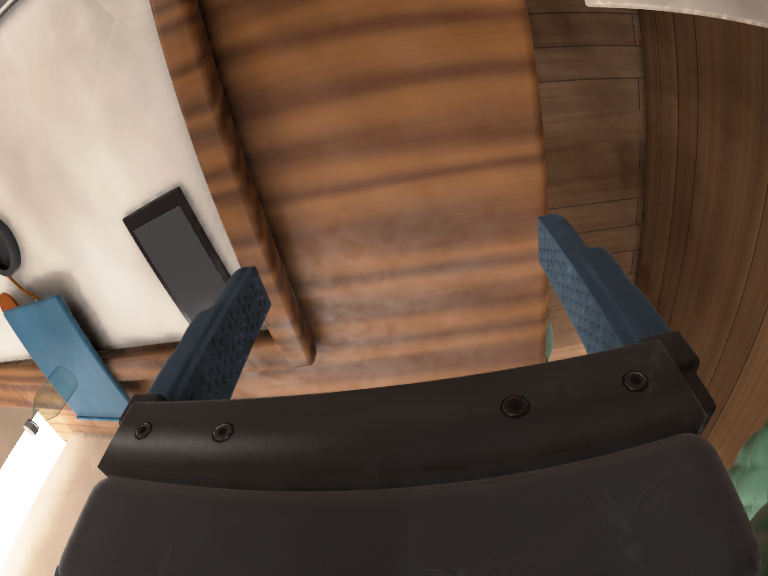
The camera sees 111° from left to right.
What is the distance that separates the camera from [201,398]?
0.105 meters

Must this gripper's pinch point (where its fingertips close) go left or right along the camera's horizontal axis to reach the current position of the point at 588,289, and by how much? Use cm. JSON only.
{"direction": "right", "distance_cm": 5.0}

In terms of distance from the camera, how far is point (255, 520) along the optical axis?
0.157ft

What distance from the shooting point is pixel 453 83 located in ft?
1.083

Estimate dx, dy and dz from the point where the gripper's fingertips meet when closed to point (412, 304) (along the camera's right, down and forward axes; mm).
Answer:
(29, 29, 314)

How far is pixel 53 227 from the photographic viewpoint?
0.411 metres

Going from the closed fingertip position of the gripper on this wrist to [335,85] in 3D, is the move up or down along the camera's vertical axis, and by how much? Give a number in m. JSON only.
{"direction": "up", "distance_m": 0.178}

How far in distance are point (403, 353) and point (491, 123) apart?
30.0cm

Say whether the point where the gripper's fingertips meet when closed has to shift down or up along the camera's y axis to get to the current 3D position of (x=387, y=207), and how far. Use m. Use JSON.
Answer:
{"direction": "up", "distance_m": 0.072}

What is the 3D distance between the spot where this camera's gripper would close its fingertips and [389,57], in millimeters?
260

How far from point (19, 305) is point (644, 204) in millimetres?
1666

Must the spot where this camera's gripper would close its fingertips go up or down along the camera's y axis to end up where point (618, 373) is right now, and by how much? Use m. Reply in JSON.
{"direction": "down", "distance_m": 0.024}

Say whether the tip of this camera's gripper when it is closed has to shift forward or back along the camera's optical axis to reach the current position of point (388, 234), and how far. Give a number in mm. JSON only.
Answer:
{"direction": "forward", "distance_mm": 266}

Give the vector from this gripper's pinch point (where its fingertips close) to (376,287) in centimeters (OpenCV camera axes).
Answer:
(-1.3, 0.9, 30.3)

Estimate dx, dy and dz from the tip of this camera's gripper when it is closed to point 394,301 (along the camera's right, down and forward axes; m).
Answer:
(0.008, 0.026, 0.313)

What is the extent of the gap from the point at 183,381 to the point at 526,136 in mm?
364

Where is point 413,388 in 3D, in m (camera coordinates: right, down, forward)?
(0.005, 0.017, 0.065)

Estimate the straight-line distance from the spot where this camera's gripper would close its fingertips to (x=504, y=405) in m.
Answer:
0.100

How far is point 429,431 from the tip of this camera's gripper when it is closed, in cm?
10.0

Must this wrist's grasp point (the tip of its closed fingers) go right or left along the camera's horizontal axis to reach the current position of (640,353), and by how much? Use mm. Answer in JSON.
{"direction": "right", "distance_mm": 40}
